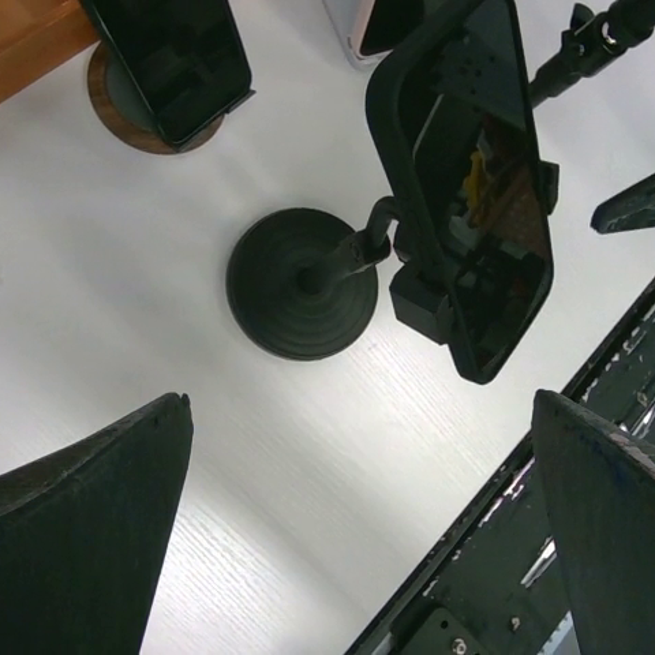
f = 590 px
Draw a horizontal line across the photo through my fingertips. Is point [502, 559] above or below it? below
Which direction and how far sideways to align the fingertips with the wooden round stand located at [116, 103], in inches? 6.4 inches to the left
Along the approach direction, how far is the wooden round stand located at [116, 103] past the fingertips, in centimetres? 28.9 centimetres
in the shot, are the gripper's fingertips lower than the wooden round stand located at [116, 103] yes
